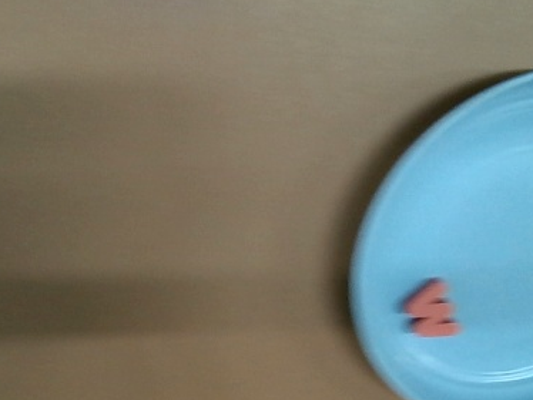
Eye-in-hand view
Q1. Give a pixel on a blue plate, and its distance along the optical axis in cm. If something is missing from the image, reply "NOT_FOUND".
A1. [526, 249], 29.7 cm

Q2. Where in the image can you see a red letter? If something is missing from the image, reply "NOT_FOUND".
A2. [429, 306]

